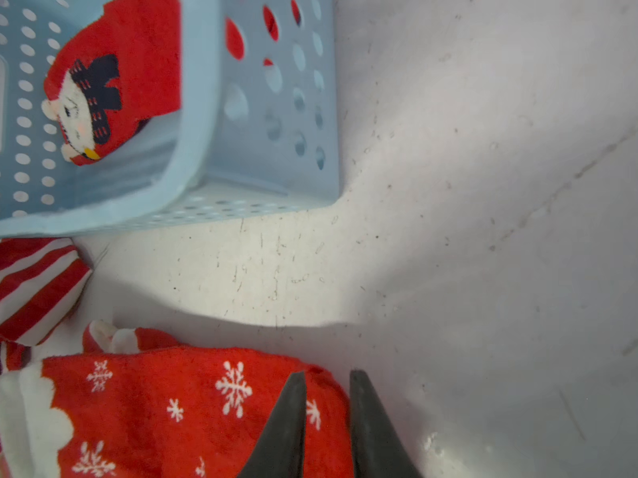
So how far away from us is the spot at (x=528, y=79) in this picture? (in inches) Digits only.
3.6

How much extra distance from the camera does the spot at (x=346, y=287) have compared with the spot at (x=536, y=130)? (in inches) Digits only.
1.3

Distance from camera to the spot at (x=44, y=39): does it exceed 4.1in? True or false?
true

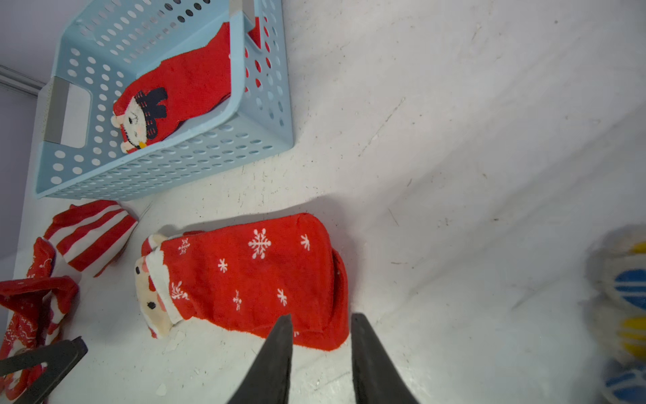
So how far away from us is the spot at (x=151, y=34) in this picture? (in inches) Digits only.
11.8

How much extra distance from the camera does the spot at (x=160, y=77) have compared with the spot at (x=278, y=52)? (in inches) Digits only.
2.8

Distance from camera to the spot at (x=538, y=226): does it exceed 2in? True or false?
true

